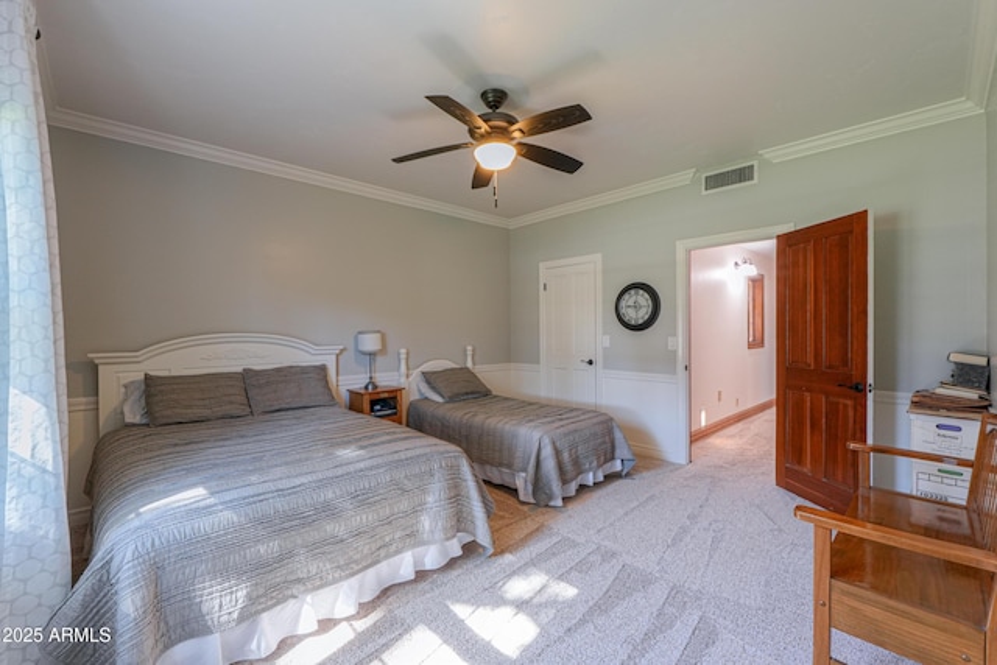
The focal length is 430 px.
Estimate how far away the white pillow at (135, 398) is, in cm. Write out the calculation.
Endpoints: (132, 380), (136, 425)
True span: about 31.0 cm
Span in pixels = sqrt((136 - 132)^2 + (425 - 380)^2) = 45 px
Depth = focal length * true span / span in pixels = 430 * 31.0 / 45 = 296.2 cm
